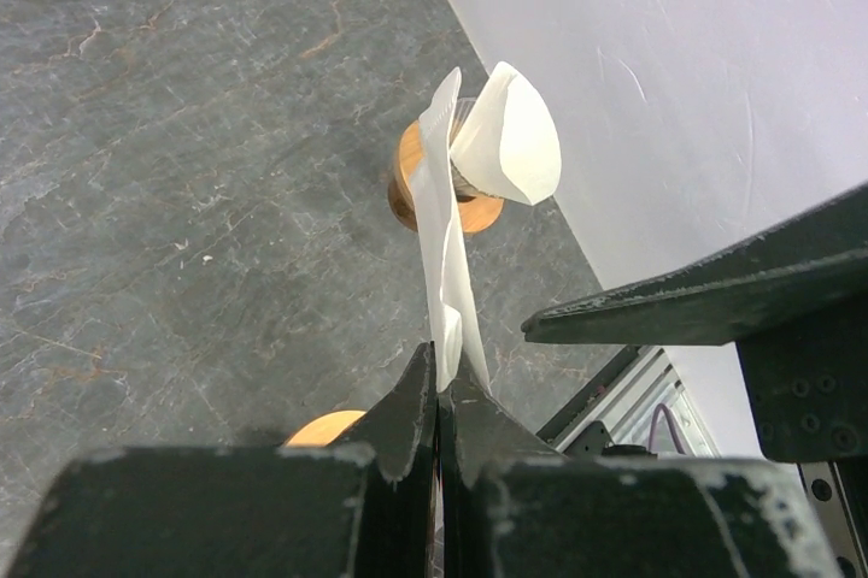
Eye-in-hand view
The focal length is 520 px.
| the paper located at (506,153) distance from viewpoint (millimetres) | 402 |
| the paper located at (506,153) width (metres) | 0.091 |
